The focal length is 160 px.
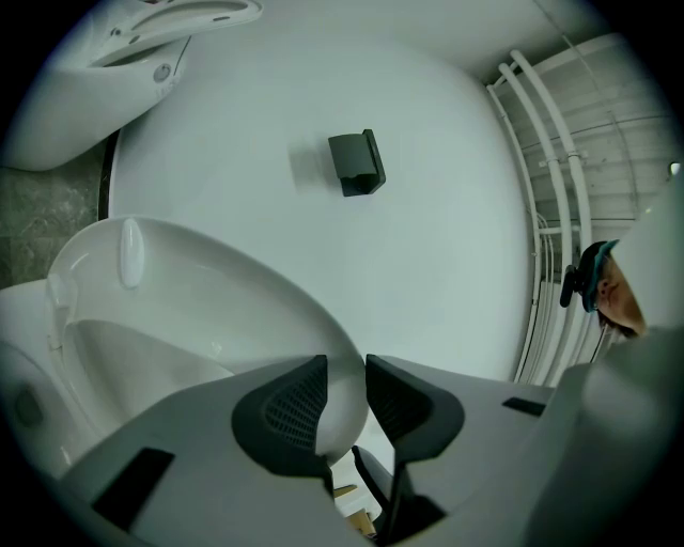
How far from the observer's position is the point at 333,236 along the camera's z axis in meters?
0.482

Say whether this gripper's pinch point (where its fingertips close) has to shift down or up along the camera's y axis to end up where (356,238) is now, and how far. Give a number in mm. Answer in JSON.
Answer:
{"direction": "up", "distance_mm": 163}

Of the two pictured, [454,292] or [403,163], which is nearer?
[403,163]

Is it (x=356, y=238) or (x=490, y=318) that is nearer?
(x=356, y=238)

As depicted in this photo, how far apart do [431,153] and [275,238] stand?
2.345ft

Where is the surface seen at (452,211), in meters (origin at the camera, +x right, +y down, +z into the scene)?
(0.474, -0.272, 0.598)

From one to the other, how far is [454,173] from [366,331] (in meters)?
0.798

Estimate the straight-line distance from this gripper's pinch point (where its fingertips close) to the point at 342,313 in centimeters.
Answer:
41.0

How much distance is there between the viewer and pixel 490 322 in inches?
30.18

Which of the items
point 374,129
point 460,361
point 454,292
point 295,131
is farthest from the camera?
point 460,361

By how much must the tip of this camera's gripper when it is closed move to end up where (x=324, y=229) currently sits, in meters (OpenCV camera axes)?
(-0.066, -0.187, 0.363)

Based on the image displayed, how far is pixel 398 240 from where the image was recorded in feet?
1.769

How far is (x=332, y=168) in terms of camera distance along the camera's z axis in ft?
1.502

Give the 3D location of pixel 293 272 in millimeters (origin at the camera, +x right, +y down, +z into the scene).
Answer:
(-148, -1, 462)

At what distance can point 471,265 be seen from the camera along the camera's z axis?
2.163 ft

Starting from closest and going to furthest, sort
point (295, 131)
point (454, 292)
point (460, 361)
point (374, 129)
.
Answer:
point (295, 131) < point (374, 129) < point (454, 292) < point (460, 361)

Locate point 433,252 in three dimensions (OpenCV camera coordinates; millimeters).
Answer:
(354, -82, 585)

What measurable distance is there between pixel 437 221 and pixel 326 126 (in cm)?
54.4

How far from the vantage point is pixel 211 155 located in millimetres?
354

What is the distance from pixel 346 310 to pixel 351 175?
399mm

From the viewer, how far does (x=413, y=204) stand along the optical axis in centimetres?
54.3

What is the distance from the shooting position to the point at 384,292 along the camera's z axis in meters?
0.544

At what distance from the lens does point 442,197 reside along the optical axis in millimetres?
577

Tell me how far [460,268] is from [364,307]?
0.486 m

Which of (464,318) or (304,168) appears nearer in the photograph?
(304,168)

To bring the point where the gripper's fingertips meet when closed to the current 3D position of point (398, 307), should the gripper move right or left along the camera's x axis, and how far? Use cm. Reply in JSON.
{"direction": "right", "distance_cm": 19.1}

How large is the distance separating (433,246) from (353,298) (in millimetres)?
379
